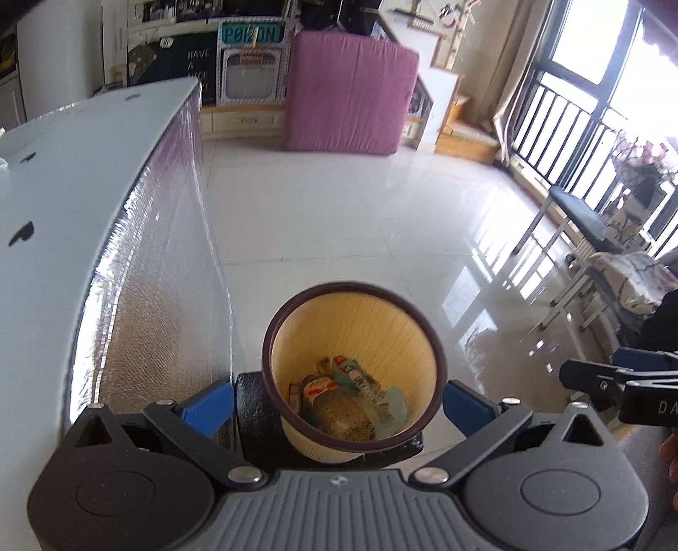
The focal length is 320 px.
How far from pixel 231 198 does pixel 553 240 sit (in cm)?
175.2

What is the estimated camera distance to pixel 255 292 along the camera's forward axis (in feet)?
3.48

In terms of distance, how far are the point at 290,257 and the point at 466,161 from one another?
176.1 cm

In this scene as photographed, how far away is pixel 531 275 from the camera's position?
1417 mm

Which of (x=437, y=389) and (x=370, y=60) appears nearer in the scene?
(x=437, y=389)

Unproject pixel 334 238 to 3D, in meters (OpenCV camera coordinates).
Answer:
(-0.019, -0.152, 1.310)

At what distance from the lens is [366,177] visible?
1709 mm

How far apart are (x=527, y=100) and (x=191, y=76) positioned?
8.040ft

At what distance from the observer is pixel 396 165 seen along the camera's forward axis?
1.89 metres

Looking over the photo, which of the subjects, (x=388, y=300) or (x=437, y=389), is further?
(x=388, y=300)

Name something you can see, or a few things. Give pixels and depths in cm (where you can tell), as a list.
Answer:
- yellow waste bin (354, 322): 51.3 cm
- clear plastic bottle (339, 413)
- black padded stool (250, 407): 57.6 cm
- table (63, 169)

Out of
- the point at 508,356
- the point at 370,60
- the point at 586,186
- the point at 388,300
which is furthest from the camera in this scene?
the point at 586,186

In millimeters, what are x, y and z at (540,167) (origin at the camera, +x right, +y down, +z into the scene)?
(1576, -894, 2035)

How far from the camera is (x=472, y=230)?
156.1cm

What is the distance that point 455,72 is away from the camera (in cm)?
170.4

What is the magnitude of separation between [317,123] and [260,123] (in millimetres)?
395

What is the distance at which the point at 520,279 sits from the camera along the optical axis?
4.505 feet

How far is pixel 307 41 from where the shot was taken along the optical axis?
1310 millimetres
